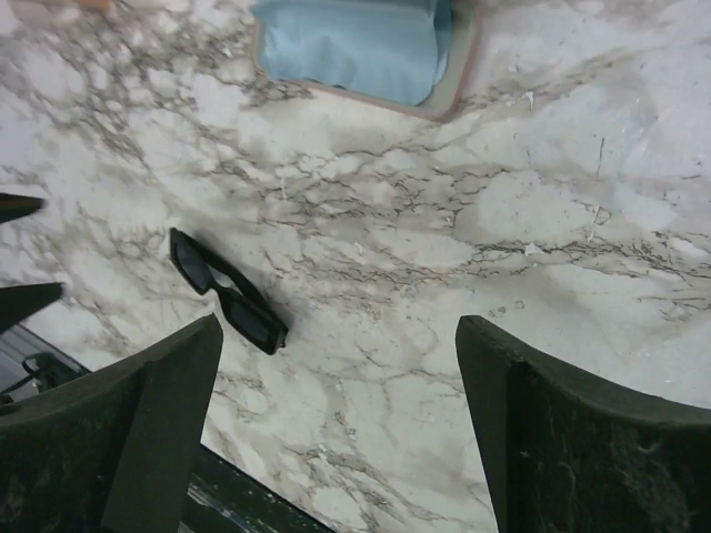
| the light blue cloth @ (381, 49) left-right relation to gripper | Right |
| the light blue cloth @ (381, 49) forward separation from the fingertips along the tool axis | 21.6 centimeters |
